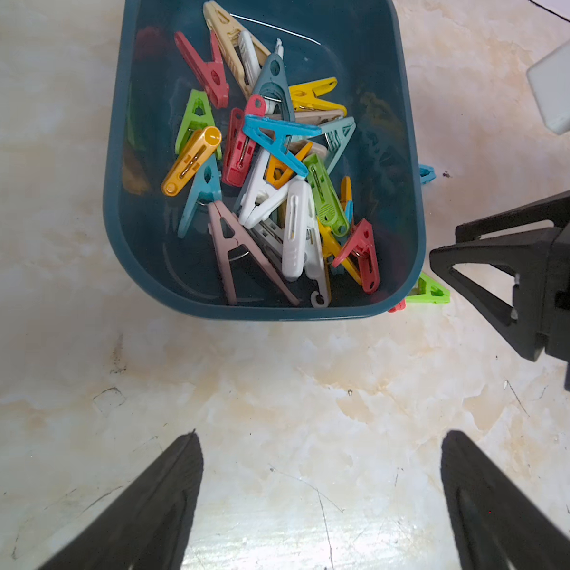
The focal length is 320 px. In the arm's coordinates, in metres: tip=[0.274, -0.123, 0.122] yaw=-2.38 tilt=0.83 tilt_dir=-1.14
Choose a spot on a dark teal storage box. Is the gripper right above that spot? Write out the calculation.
Dark teal storage box: pixel (172, 266)
Where the gripper would land: (254, 419)
Gap right in the picture ≈ -0.055 m
Gap up in the picture ≈ 0.083 m
Picture right, in the arm's axes = (cos(yaw), sin(yaw)) = (cos(-2.38), sin(-2.38)) = (-0.724, -0.690)
Picture up, in the arm's axes = (-sin(yaw), cos(yaw)) = (0.690, -0.724)
Move = gap right × picture right + gap up × picture up = -0.055 × (-0.724, -0.690) + 0.083 × (0.690, -0.724) = (0.097, -0.022) m
New position = tip + move = (0.274, -0.123) + (0.097, -0.022) = (0.371, -0.145) m
Distance to move = √(0.097² + (-0.022)²) = 0.099 m
Lined up (within 0.02 m)? 0.099 ≥ 0.02, so no
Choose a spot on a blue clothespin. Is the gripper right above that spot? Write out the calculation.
Blue clothespin: pixel (283, 129)
Where the gripper would land: (254, 419)
Gap right in the picture ≈ 0.002 m
Gap up in the picture ≈ 0.163 m
Picture right, in the arm's axes = (cos(yaw), sin(yaw)) = (cos(-2.38), sin(-2.38)) = (-0.724, -0.690)
Picture up, in the arm's axes = (-sin(yaw), cos(yaw)) = (0.690, -0.724)
Move = gap right × picture right + gap up × picture up = 0.002 × (-0.724, -0.690) + 0.163 × (0.690, -0.724) = (0.111, -0.119) m
New position = tip + move = (0.274, -0.123) + (0.111, -0.119) = (0.385, -0.242) m
Distance to move = √(0.111² + (-0.119)²) = 0.163 m
Lined up (within 0.02 m)? 0.163 ≥ 0.02, so no
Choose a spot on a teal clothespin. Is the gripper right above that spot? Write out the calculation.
Teal clothespin: pixel (337, 129)
Where the gripper would land: (254, 419)
Gap right in the picture ≈ 0.048 m
Gap up in the picture ≈ 0.191 m
Picture right, in the arm's axes = (cos(yaw), sin(yaw)) = (cos(-2.38), sin(-2.38)) = (-0.724, -0.690)
Picture up, in the arm's axes = (-sin(yaw), cos(yaw)) = (0.690, -0.724)
Move = gap right × picture right + gap up × picture up = 0.048 × (-0.724, -0.690) + 0.191 × (0.690, -0.724) = (0.097, -0.171) m
New position = tip + move = (0.274, -0.123) + (0.097, -0.171) = (0.371, -0.294) m
Distance to move = √(0.097² + (-0.171)²) = 0.197 m
Lined up (within 0.02 m)? 0.197 ≥ 0.02, so no
